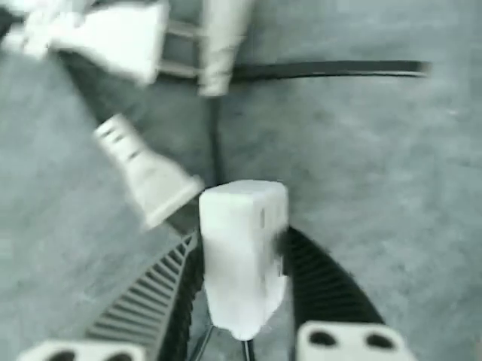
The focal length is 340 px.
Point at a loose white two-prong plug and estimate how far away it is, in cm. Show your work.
Position in the image: (151, 177)
Endpoints: (107, 119), (178, 209)
Span in the image = sqrt((178 - 107)**2 + (209 - 119)**2) = 115 px
True span ~ 4.2 cm
Depth = focal length * true span / span in the image = 340 * 4.2 / 115 = 12.4 cm
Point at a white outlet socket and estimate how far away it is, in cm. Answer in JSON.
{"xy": [245, 263], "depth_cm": 11.0}
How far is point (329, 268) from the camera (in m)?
0.10
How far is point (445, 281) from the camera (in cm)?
14.4
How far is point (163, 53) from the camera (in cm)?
12.0
